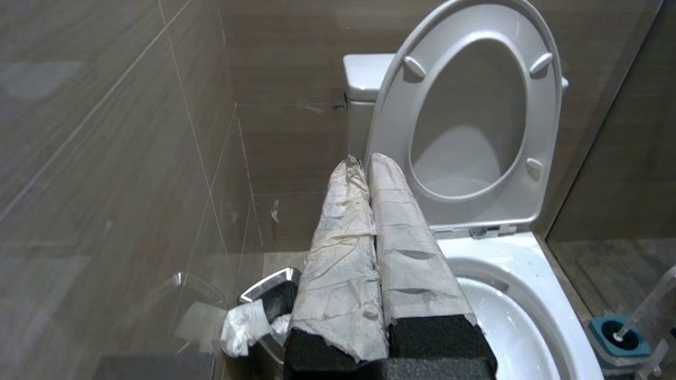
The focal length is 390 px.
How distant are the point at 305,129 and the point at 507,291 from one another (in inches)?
25.16

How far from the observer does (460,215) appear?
2.708 ft

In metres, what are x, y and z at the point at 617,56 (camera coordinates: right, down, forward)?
(0.693, -0.331, 0.968)

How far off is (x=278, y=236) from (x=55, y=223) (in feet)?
3.408

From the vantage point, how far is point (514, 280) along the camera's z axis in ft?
2.638

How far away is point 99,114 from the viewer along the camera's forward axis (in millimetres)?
360

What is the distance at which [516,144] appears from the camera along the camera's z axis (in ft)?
2.474

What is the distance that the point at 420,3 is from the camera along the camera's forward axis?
878 millimetres

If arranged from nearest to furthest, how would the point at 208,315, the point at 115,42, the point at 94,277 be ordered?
the point at 94,277
the point at 115,42
the point at 208,315

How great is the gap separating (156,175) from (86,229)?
0.531 feet

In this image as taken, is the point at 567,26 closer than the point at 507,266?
No

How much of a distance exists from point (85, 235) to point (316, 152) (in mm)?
814

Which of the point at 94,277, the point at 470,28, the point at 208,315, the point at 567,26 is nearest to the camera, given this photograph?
the point at 94,277

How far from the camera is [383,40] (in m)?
0.926

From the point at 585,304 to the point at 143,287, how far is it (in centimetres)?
121.4

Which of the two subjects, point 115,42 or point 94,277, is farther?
point 115,42

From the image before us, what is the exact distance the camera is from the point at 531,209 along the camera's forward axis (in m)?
0.846

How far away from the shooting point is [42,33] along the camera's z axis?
0.940ft

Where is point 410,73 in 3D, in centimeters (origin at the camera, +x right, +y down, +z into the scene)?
(12.0, -19.6, 65.1)

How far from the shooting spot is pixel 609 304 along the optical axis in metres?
1.182

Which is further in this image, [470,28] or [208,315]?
[208,315]

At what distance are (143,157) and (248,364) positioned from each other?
75.1cm

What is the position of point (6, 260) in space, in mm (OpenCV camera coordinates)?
(-218, 46, 243)
